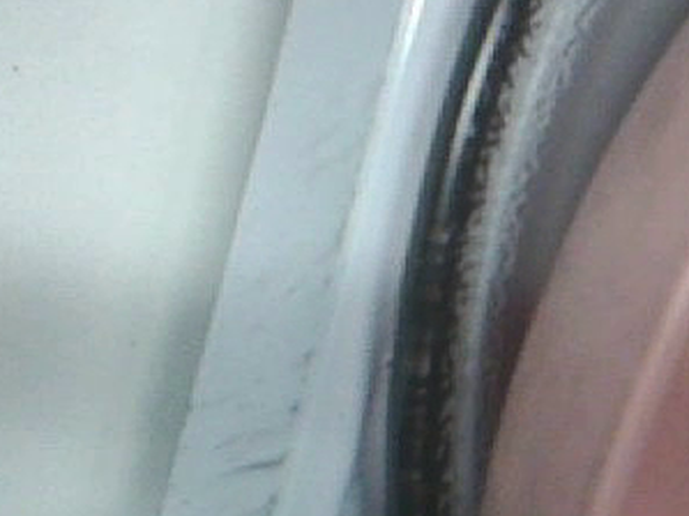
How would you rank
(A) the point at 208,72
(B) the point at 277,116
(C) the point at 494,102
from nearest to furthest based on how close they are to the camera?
1. (C) the point at 494,102
2. (B) the point at 277,116
3. (A) the point at 208,72

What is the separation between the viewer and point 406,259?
124 millimetres

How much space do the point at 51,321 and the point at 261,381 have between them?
0.038 metres

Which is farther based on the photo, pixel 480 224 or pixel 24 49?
pixel 24 49

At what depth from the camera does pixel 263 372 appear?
13.4 centimetres

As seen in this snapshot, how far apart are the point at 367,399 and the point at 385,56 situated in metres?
0.037

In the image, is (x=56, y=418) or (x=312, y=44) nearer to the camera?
(x=312, y=44)

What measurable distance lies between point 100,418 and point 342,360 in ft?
0.170

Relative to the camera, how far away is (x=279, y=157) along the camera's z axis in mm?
140

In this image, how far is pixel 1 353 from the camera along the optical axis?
15.6cm

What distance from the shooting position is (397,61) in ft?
0.402

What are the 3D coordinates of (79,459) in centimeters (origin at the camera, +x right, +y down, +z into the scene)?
(-3.6, 2.8, 16.4)

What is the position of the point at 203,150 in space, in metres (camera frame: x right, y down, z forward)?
(-0.019, -0.015, 0.165)

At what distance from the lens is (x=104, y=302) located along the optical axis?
16.1 cm

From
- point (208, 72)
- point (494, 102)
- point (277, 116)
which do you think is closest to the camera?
point (494, 102)

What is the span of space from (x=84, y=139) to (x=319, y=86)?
0.123 ft

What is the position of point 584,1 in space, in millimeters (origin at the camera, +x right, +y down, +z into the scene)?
(26, -28, 123)

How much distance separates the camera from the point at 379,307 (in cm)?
12.5

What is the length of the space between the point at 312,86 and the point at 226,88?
3.1 cm

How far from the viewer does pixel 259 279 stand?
13.9cm

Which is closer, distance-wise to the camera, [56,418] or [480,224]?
[480,224]

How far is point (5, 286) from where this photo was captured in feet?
0.508
